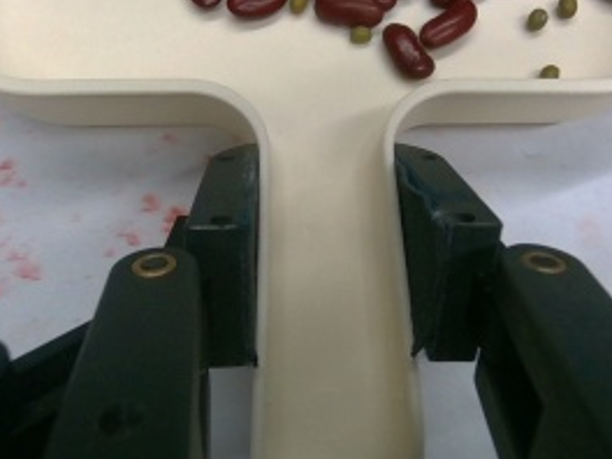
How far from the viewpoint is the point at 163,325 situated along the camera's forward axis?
0.060 m

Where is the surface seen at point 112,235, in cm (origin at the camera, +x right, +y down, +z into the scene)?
(-4.4, 0.1, 11.4)

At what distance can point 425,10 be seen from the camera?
122mm

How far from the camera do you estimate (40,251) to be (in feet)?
0.369

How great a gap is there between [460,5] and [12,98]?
0.099 meters

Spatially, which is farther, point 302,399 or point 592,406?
point 302,399

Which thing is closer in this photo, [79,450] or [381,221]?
[79,450]

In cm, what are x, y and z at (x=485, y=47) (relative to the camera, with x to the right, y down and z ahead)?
(4.3, -4.4, 12.0)

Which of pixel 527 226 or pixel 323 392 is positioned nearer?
pixel 323 392

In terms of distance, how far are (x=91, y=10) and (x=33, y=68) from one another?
20mm

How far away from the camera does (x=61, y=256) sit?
112 mm

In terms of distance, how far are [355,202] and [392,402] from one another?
0.131 ft

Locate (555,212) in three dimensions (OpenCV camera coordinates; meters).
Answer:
(0.058, -0.004, 0.118)

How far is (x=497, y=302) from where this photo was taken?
7.5cm

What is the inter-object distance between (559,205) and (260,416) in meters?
0.083

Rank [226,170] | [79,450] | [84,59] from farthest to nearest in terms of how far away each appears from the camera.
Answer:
[84,59]
[226,170]
[79,450]

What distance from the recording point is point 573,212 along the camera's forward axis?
0.118 m

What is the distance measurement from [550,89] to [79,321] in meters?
0.108

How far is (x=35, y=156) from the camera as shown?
4.64 inches

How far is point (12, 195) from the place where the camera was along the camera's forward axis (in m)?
0.115

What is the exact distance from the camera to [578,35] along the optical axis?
0.122m

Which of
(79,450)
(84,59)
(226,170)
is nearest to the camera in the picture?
(79,450)

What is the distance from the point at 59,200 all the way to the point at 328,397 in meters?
0.075
